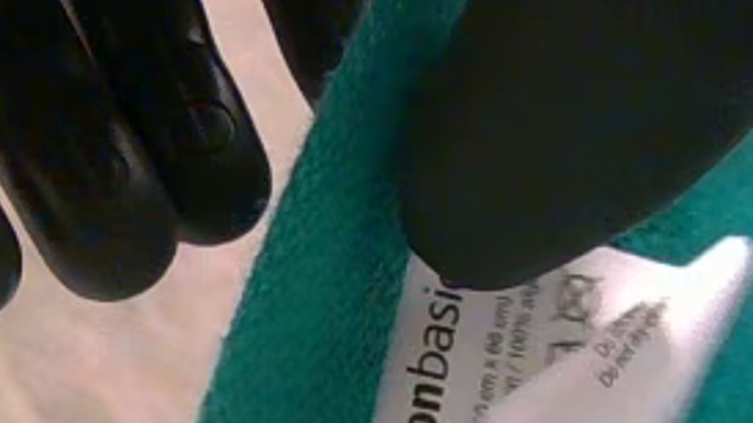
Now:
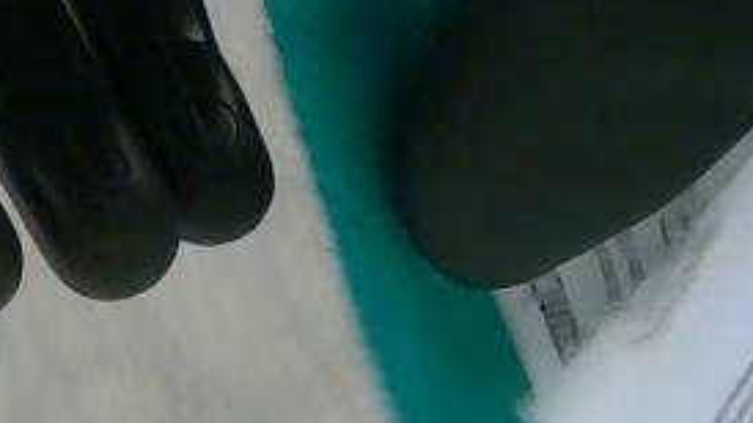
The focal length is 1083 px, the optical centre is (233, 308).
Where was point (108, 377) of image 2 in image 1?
out of view
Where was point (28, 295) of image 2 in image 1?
out of view
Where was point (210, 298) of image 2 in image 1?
out of view
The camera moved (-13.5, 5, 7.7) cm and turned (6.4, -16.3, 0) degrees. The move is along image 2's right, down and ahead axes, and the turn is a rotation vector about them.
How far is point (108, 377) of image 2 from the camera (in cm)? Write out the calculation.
Same point in image 1: out of view, so can't triangulate
Depth by eye ~ 62.4 cm
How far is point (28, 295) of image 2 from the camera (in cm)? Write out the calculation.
Same point in image 1: out of view, so can't triangulate
Depth by eye ~ 62.5 cm
